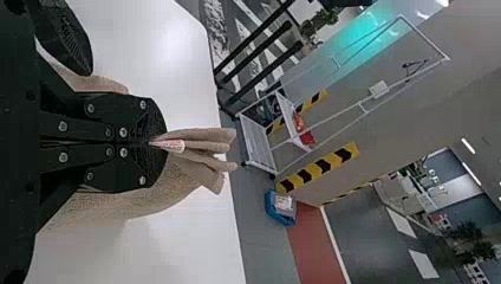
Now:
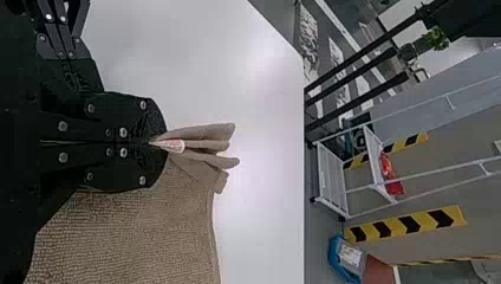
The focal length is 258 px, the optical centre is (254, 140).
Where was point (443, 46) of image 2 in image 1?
[335, 21]
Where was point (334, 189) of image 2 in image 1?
[261, 152]
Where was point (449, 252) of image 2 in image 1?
[353, 182]
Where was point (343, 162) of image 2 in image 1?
[265, 128]
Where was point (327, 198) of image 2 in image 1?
[256, 160]
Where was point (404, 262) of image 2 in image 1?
[326, 200]
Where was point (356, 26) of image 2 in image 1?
[259, 7]
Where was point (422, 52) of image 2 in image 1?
[319, 27]
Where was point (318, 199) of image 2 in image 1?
[248, 162]
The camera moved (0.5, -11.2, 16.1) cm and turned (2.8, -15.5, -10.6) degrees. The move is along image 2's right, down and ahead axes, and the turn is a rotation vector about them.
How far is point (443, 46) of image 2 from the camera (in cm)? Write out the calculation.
In image 1: (335, 21)
Lens distortion: small
With the camera's turn undone = (335, 21) rotated by (-2.8, 15.5, 10.6) degrees = (441, 46)
Shift in x = 441 - 443 = -2 px, too small to triangulate
Estimated depth ≈ 850.8 cm
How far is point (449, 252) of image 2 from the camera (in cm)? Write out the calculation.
In image 1: (353, 182)
Lens distortion: small
With the camera's turn undone = (353, 182) rotated by (-2.8, 15.5, 10.6) degrees = (433, 230)
Shift in y = 230 - 252 = -22 px
Pixels from centre = 230 - 140 = 90 px
Depth = (focal length · move down - pixels from centre · move ahead) / shift = (258 · (-11.2) - 90 · 16.1) / (-22) = (-2889.6 - 1449) / (-22) = -4338.6 / (-22) = 197.2 cm
